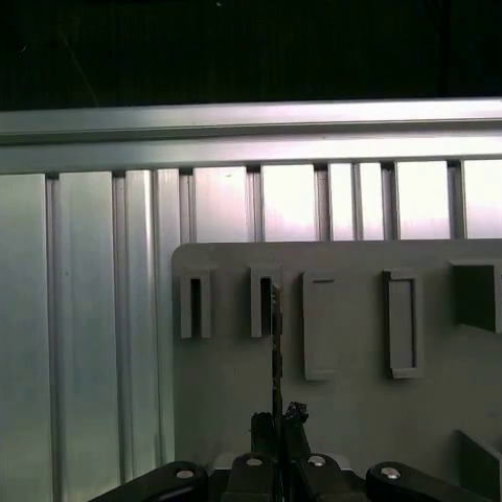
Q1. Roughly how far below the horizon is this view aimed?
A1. Around 88°

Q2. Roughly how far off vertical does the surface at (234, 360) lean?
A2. Around 90°

